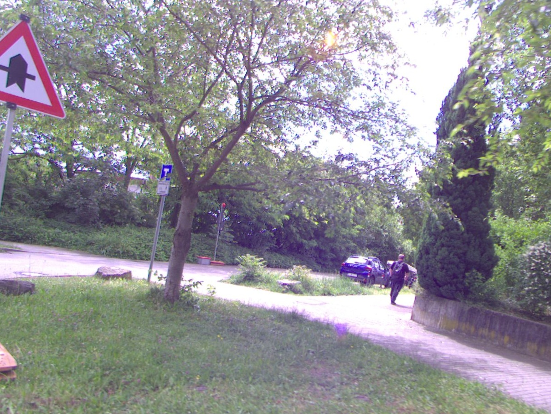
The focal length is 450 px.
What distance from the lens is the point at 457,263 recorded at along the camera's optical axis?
10164mm

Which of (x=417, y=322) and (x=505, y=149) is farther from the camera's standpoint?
(x=417, y=322)

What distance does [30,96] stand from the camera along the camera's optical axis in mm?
4315

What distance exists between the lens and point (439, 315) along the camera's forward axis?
1050 cm

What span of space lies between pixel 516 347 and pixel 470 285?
1901 mm

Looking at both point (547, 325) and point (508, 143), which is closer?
point (508, 143)

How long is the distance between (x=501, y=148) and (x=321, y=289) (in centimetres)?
1260

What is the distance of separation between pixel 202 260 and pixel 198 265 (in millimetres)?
838

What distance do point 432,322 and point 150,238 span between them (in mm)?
14102

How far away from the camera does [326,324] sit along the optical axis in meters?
8.25

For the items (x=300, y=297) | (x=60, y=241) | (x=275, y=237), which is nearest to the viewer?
(x=300, y=297)

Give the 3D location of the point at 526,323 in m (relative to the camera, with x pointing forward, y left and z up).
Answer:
(8.46, -5.05, -2.24)

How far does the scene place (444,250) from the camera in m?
10.3

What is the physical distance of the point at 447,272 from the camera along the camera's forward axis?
10.3 m

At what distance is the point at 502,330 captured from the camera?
29.1 ft

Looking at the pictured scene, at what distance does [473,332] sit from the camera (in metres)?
9.50

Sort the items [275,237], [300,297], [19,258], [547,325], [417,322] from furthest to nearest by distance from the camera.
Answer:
[275,237], [19,258], [300,297], [417,322], [547,325]

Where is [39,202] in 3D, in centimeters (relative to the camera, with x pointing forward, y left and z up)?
(2127, 1040, 11)

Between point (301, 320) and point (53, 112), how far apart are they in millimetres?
5630

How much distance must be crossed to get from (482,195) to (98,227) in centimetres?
1664

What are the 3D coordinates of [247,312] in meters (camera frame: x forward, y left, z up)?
(9.13, 0.56, -2.08)

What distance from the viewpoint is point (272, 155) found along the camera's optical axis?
361 inches

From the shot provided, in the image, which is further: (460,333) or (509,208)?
(509,208)
